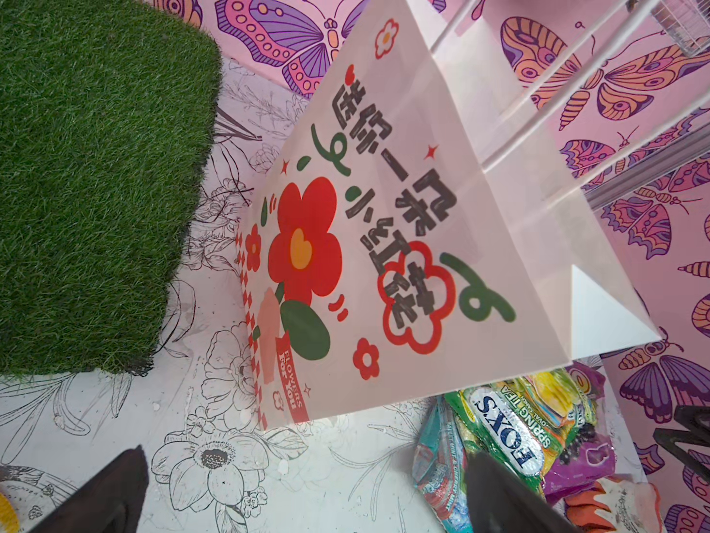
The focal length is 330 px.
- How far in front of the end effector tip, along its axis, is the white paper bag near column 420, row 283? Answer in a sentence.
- Depth-wise, along the approach, the white paper bag near column 420, row 283 lies in front of the fingers by 7.9cm.
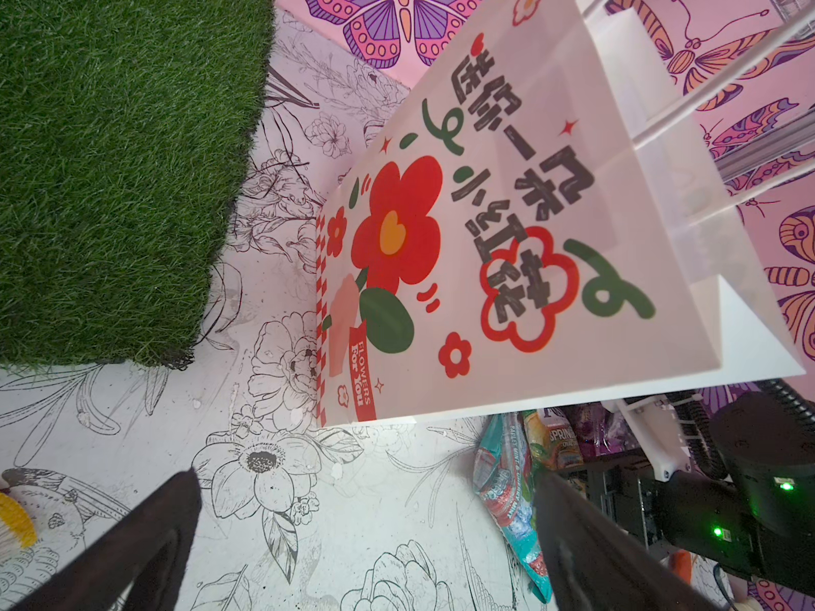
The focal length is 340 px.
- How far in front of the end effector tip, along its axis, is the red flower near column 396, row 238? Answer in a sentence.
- Depth-wise, along the approach, the red flower near column 396, row 238 lies in front of the fingers by 16.4cm.
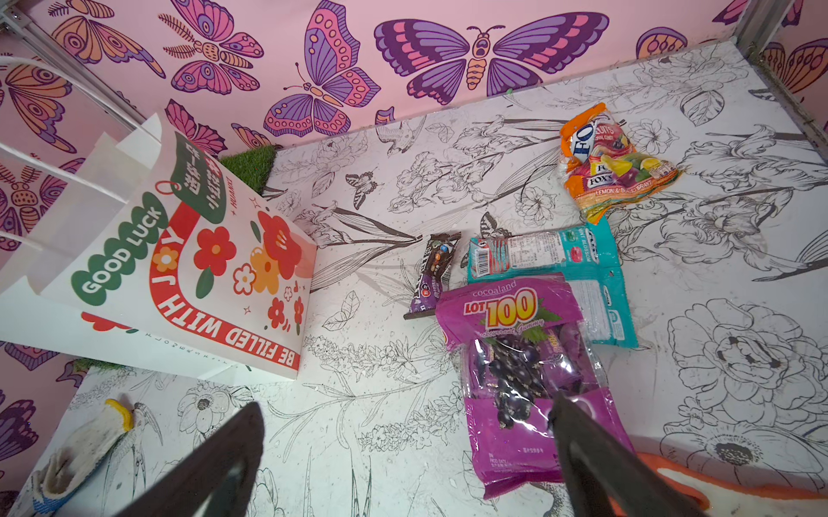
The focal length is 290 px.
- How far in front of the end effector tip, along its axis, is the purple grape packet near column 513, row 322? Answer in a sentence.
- Depth-wise, along the approach, the purple grape packet near column 513, row 322 lies in front of the fingers by 14.8cm.
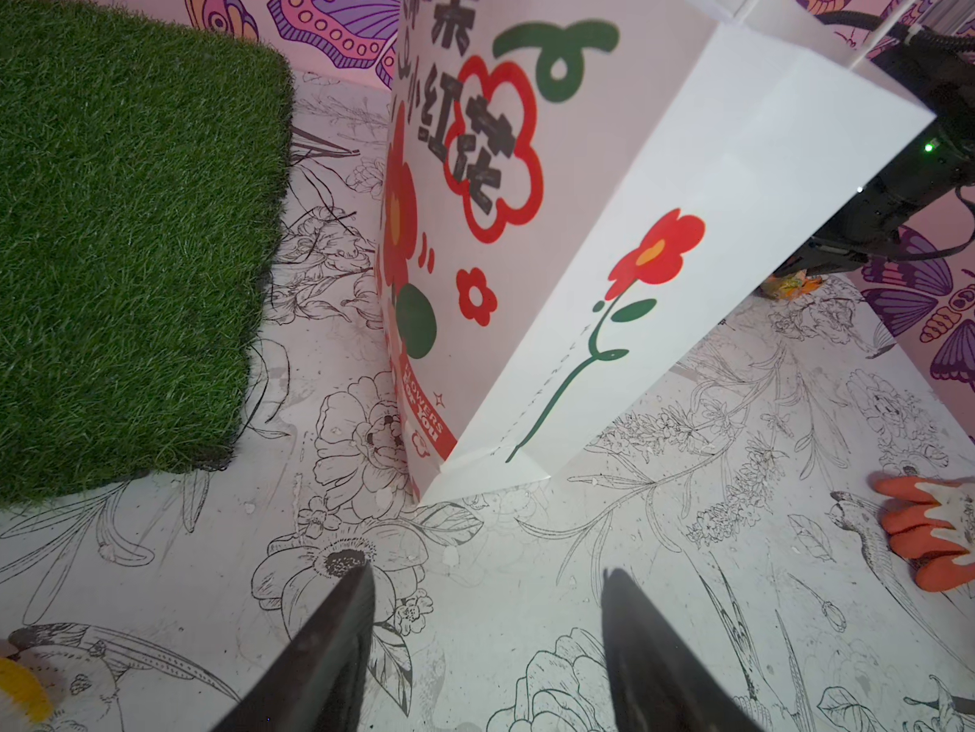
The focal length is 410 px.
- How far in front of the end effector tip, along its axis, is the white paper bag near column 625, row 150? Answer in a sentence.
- Depth-wise, along the approach, the white paper bag near column 625, row 150 lies in front of the fingers by 4.4cm.
